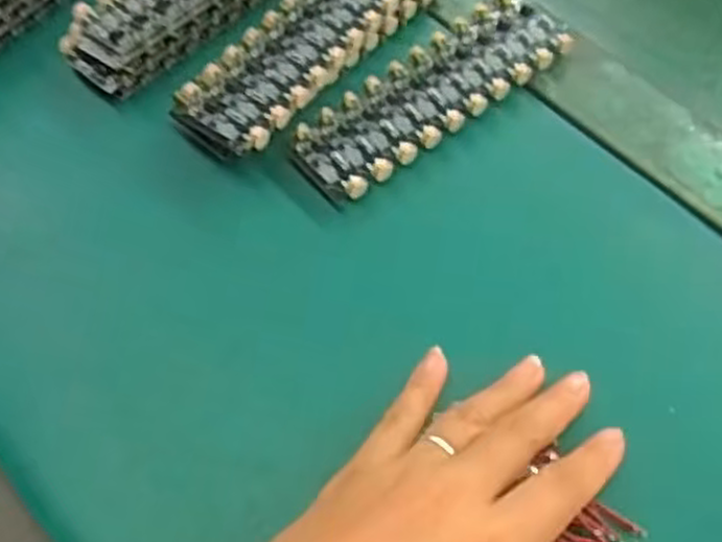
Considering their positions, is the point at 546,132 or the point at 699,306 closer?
the point at 699,306

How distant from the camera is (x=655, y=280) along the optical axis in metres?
0.380

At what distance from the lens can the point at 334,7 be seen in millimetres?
431

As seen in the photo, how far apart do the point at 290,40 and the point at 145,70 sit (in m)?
0.079

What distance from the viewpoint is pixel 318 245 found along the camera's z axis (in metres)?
0.381

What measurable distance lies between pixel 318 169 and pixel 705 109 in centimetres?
21.0

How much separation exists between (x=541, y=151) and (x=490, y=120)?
3.1 cm

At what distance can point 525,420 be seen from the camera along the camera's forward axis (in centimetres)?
30.8

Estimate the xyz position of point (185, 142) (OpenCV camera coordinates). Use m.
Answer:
(-0.088, -0.064, 0.410)

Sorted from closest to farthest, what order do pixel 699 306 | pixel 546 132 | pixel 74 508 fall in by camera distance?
pixel 74 508 → pixel 699 306 → pixel 546 132

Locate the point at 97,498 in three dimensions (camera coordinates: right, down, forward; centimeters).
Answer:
(-10.3, 8.9, 32.0)

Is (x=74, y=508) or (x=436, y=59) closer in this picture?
(x=74, y=508)

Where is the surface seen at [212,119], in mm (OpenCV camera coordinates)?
(-71, -73, 393)

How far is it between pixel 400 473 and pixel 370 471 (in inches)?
0.48

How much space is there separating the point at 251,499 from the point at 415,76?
0.228 metres

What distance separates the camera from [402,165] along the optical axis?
39.8cm

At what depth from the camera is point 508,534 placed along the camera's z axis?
270 mm

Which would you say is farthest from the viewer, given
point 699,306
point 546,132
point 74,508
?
point 546,132

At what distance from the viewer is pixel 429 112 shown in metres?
0.409

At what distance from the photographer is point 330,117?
410 mm

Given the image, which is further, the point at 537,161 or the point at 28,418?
the point at 537,161

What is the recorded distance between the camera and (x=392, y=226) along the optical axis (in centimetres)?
38.8

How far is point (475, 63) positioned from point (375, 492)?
0.240m
